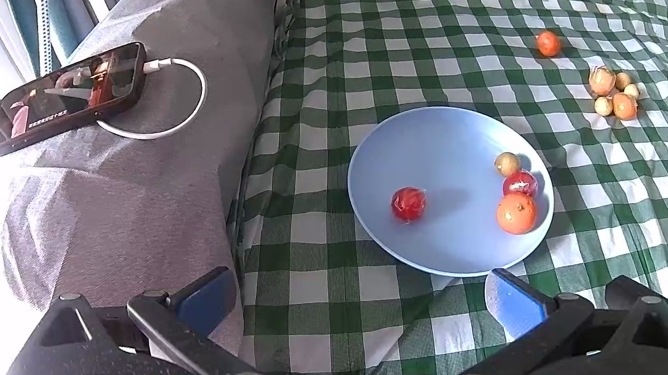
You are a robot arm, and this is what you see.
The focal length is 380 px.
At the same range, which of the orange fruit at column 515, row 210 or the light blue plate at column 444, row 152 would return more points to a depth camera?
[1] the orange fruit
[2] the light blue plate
2
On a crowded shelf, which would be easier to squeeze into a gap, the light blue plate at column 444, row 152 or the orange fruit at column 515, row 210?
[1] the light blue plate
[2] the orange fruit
2
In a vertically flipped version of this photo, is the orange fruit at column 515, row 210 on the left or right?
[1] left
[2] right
2
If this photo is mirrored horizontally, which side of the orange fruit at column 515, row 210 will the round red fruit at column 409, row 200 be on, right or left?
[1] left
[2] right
2
